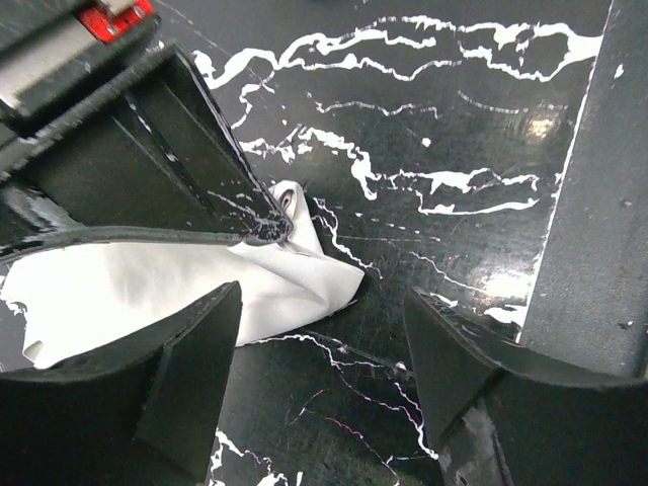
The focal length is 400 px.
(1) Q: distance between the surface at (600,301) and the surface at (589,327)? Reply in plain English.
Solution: Around 1.1 cm.
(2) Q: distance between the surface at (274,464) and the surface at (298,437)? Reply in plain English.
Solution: Around 1.6 cm.
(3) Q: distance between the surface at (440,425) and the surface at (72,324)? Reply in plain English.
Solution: Around 22.7 cm.
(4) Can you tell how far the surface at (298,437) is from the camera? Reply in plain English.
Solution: 16.8 cm from the camera.
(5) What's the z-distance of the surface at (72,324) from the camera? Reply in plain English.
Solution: Estimated at 23.5 cm.
